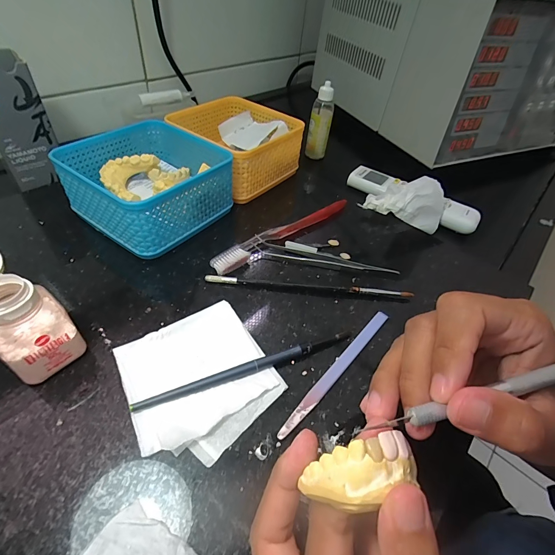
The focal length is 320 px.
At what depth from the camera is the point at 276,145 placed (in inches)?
14.47

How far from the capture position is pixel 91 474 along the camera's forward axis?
7.15 inches

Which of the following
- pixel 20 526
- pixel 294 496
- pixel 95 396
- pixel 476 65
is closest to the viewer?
pixel 294 496

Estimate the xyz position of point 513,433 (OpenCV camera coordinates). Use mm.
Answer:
(90, 59, 121)

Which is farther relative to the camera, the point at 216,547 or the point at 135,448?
the point at 135,448

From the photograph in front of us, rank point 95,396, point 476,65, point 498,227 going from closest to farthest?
point 95,396 → point 476,65 → point 498,227

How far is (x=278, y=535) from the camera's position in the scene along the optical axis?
130 millimetres

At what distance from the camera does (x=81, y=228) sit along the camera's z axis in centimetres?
32.4

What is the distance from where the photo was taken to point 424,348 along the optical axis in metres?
0.151

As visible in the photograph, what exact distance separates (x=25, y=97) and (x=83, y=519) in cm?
36.5

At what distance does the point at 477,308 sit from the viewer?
0.456 ft

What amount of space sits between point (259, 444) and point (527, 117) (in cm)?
63.4

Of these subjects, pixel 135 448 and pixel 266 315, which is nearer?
pixel 135 448

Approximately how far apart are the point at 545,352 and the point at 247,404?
0.164 m

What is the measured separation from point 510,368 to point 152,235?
0.272 metres

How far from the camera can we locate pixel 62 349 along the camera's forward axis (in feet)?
0.694

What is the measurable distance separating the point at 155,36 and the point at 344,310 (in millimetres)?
490

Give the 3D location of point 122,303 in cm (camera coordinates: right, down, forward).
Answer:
(-12.8, 2.1, 26.4)

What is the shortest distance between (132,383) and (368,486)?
0.158 m

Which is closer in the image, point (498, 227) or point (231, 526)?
point (231, 526)

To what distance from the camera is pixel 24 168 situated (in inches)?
13.55

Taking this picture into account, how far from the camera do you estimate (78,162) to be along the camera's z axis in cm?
32.2

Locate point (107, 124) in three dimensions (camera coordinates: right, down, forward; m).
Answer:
(-0.240, -0.216, 0.452)
